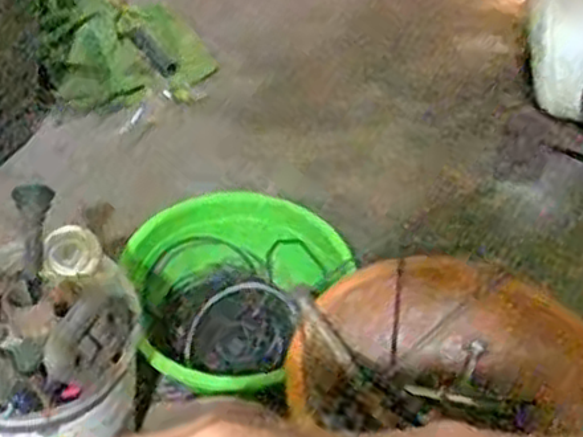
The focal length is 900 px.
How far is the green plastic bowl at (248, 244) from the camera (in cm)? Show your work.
Opposite edges: (120, 262), (355, 262)
Actual size ≈ 22.8 cm
Size in pixels = 355 - 120 = 235 px
Depth = focal length * actual size / size in pixels = 900 * 22.8 / 235 = 87.3 cm
